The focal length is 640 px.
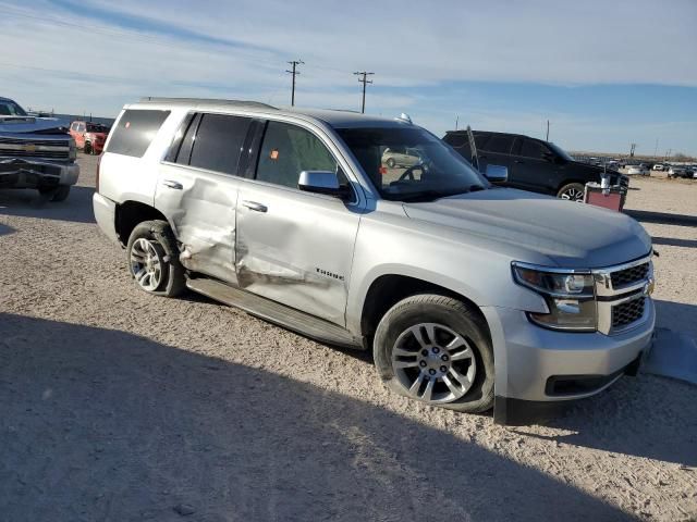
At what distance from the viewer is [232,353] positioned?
4.89 meters

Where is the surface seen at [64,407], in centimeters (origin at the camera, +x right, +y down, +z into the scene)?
(-171, 88, 385)

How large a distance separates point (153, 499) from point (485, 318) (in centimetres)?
204

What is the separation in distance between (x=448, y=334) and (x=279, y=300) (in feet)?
4.89

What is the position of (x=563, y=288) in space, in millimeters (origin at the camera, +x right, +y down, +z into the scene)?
(1205, 156, 3574)

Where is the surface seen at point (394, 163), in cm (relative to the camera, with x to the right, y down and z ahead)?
(35, -74, 486)

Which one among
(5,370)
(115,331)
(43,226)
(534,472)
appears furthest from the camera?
(43,226)

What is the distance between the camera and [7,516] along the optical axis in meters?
2.80

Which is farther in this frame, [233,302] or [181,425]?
[233,302]

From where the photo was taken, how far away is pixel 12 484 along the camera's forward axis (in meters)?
3.04

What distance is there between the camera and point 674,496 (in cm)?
330

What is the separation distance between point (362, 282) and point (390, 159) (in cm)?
113

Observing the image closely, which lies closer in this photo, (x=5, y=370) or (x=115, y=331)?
(x=5, y=370)

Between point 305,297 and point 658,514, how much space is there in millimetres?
2593

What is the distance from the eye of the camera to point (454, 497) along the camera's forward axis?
10.4ft

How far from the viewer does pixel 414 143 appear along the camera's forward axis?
5.27 m

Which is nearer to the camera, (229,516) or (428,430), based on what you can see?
(229,516)

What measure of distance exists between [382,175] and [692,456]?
2.64 meters

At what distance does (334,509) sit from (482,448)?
108 cm

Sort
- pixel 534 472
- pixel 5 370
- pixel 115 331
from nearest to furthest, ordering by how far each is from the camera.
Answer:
1. pixel 534 472
2. pixel 5 370
3. pixel 115 331

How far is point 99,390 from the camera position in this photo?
4102mm

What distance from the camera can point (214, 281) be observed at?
18.6 ft

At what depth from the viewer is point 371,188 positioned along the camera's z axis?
441cm
